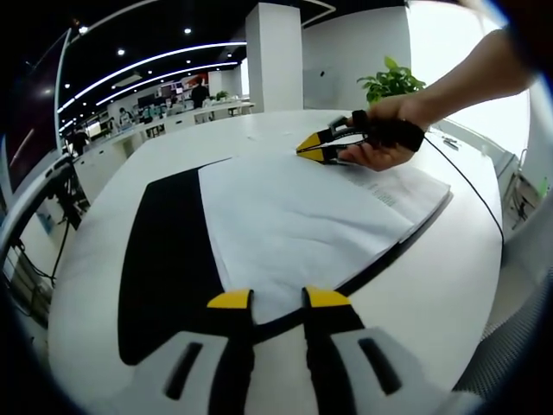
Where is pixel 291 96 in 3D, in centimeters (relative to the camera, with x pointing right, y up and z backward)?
(21.5, 182.9, -260.2)

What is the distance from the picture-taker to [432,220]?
17.3cm

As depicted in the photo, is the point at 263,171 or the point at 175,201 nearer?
the point at 175,201

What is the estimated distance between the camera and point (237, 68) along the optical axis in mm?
5322

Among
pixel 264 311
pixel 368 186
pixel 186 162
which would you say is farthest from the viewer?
pixel 186 162

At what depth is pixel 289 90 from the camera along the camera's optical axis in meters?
2.527

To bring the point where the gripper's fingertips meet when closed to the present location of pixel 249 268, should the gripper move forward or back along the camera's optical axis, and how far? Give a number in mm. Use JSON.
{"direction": "forward", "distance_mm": 25}

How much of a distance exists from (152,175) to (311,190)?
335 millimetres

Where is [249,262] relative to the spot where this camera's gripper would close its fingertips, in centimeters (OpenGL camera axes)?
(-2.8, 1.3, -2.9)

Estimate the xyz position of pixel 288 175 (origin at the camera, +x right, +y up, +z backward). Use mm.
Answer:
(14, 45, -258)

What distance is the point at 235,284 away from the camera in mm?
128

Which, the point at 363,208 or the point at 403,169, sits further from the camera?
the point at 403,169

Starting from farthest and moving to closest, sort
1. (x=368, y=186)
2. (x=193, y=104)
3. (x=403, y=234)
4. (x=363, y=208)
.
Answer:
(x=193, y=104)
(x=368, y=186)
(x=363, y=208)
(x=403, y=234)

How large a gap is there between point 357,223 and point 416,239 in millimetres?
75

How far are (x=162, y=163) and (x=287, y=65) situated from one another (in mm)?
2871

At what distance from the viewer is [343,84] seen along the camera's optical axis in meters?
2.422

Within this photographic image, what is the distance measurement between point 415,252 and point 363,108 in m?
2.956

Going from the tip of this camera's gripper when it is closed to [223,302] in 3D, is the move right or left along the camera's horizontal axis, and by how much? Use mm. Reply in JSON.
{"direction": "left", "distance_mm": 35}

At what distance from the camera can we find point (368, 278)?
0.420 ft

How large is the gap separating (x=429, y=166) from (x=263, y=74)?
8.957 ft

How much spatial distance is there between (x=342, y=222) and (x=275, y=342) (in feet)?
0.411

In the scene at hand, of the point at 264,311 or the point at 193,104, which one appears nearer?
the point at 264,311

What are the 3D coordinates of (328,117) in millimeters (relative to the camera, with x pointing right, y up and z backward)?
(253, 453, -812)

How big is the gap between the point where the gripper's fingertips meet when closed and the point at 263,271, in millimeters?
28

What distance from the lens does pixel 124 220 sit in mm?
200

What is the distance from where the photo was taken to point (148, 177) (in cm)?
32.0

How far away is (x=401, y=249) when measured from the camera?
147 mm
